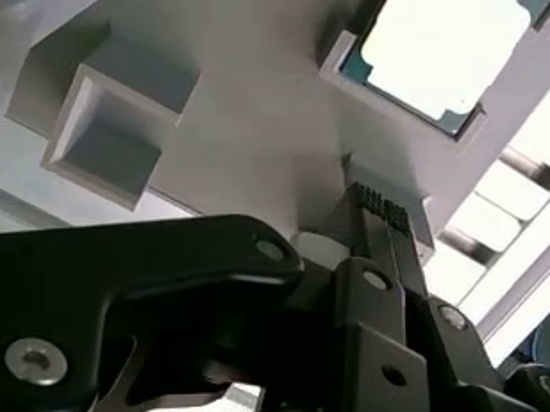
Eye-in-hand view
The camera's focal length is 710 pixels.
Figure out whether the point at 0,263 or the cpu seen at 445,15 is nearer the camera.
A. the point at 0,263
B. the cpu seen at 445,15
A
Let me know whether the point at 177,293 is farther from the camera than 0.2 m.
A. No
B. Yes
A
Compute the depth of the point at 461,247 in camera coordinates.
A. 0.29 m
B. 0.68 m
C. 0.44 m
A
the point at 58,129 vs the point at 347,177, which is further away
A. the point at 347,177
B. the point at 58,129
A
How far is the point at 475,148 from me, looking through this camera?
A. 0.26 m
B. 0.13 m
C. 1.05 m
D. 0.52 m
A
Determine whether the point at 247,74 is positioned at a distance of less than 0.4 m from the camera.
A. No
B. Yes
B
